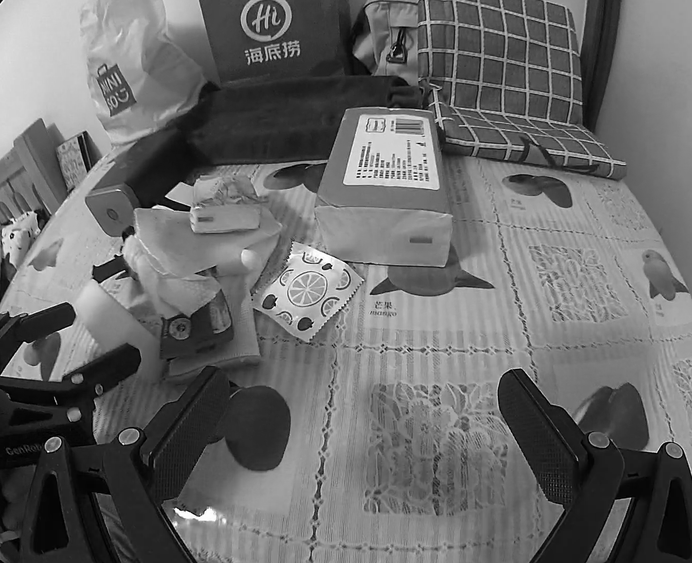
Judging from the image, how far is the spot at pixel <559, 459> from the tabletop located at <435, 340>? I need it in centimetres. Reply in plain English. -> Measured in 3D, the distance from the spot at pixel <559, 459> to the tabletop located at <435, 340> is 13.3 cm.
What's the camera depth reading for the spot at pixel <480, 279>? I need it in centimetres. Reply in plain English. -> In camera coordinates, the spot at pixel <480, 279> has a depth of 21.7 cm.
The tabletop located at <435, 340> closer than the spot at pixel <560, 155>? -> yes
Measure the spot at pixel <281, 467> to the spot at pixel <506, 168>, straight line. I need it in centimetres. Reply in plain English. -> Measured point to point, the spot at pixel <281, 467> and the spot at pixel <506, 168> are 34.7 cm apart.
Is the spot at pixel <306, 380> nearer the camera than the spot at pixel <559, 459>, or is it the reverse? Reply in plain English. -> Looking at the spot at pixel <306, 380> and the spot at pixel <559, 459>, what sits nearer the lens is the spot at pixel <559, 459>.
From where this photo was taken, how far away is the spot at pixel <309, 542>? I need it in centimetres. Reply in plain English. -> The spot at pixel <309, 542> sits 12.5 cm from the camera.
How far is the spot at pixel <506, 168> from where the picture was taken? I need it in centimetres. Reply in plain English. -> From where the picture was taken, the spot at pixel <506, 168> is about 30.3 cm away.
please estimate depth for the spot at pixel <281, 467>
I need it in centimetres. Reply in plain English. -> By my estimate, the spot at pixel <281, 467> is 15.3 cm from the camera.
